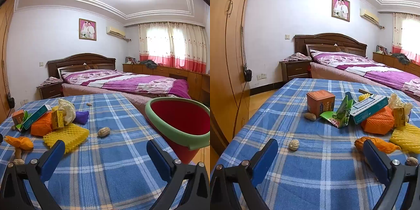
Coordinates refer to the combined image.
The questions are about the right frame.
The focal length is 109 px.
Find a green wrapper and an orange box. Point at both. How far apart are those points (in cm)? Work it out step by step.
Green wrapper: at (340, 114), depth ≈ 22.7 cm
Orange box: at (321, 103), depth ≈ 22.3 cm
Difference across the image ≈ 4.7 cm
Depth difference = 22.7 - 22.3 = 0.4 cm
Distance = sqrt(difference across the image^2 + depth difference^2) = sqrt(4.7^2 + 0.4^2) = 4.7 cm
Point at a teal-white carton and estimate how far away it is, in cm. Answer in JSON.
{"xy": [368, 107], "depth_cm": 19.6}
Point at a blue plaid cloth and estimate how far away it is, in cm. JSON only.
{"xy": [322, 169], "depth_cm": 13.5}
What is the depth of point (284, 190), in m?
0.102
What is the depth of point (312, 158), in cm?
15.0
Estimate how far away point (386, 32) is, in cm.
247.0
